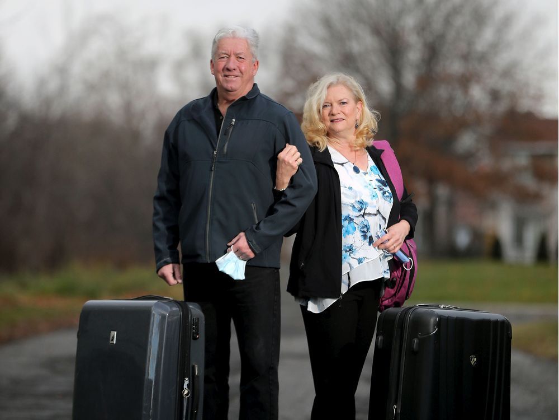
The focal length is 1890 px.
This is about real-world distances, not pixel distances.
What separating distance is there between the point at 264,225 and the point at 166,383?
2.74 feet

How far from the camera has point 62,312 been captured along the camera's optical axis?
28.5 metres

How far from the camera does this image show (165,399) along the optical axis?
26.6 ft

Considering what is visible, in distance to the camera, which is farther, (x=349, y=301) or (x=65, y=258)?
(x=65, y=258)

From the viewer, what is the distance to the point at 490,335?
8.67 meters

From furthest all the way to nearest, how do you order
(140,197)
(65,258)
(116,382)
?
(140,197) → (65,258) → (116,382)

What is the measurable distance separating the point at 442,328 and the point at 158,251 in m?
1.44

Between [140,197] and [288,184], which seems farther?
[140,197]

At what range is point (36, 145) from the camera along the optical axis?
127 feet

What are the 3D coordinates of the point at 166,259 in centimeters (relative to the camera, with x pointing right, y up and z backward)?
(-53, -23, -889)

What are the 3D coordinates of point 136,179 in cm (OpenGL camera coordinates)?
(-463, 98, -6100)

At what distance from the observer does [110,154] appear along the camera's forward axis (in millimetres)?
62240

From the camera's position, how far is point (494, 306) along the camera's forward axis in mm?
38445

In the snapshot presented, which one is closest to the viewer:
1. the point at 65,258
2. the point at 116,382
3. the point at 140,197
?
the point at 116,382

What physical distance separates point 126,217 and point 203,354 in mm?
48596

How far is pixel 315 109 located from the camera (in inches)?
363

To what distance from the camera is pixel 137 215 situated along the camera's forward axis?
58.0m

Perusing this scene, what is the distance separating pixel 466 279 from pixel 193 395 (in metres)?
46.1

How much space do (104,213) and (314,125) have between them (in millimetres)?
45692

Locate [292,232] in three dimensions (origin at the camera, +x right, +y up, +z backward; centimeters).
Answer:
(6, -11, -896)

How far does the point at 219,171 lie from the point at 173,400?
1078 millimetres

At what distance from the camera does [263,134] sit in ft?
28.2

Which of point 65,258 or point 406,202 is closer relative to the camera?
point 406,202
